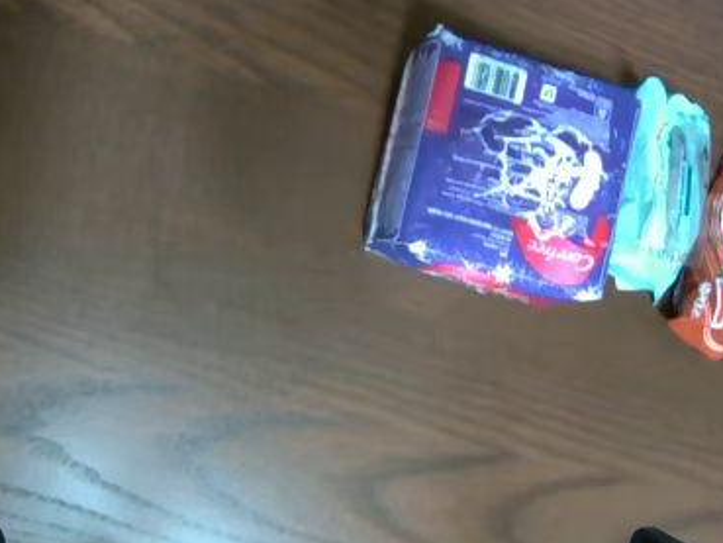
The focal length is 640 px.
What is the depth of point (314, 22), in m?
0.367
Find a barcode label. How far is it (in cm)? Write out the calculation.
Position in the image: (492, 79)
Edges: (466, 69), (524, 86)
Apparent size = sqrt((524 - 466)**2 + (86 - 69)**2) = 60 px
True size ~ 3.3 cm
Distance from the camera = focal length * true size / apparent size = 640 * 3.3 / 60 = 35.2 cm
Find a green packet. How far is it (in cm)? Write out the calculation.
Position in the image: (667, 177)
Edges: (648, 290), (680, 94)
Apparent size = sqrt((680 - 648)**2 + (290 - 94)**2) = 199 px
True size ~ 11.8 cm
Distance from the camera = focal length * true size / apparent size = 640 * 11.8 / 199 = 37.9 cm
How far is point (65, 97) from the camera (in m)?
0.346
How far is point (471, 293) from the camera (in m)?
0.396
